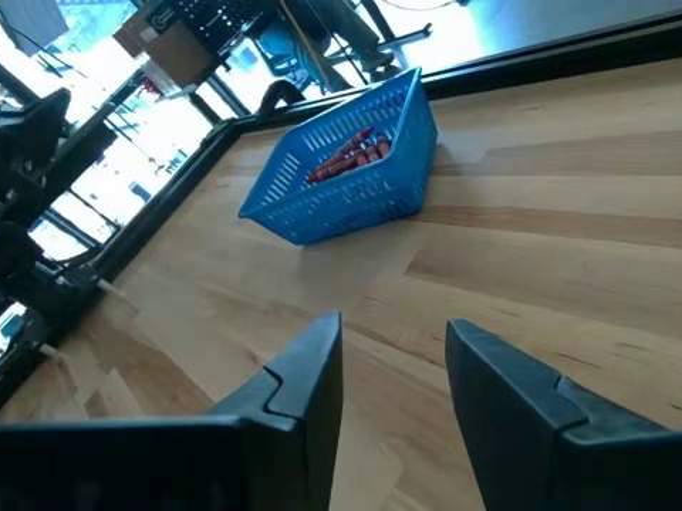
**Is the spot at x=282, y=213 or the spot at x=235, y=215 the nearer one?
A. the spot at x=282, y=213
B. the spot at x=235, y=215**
A

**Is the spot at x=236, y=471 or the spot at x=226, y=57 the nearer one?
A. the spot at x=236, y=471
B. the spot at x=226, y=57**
A

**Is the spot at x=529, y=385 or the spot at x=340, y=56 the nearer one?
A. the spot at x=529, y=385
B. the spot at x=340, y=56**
A

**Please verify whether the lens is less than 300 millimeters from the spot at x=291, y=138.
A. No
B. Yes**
A

